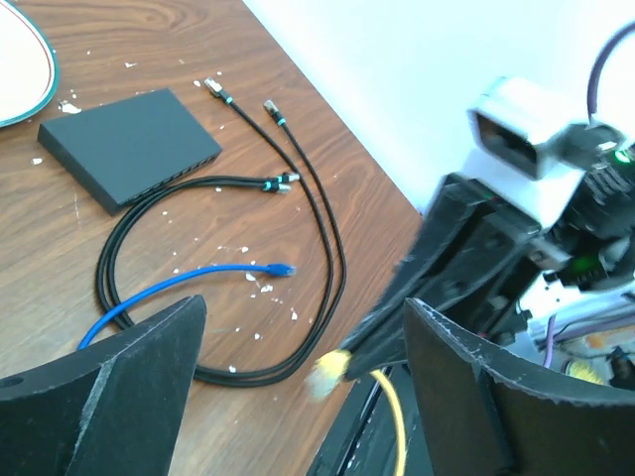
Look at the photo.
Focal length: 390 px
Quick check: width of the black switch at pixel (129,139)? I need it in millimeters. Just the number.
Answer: 106
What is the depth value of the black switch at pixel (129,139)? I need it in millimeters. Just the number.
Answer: 398
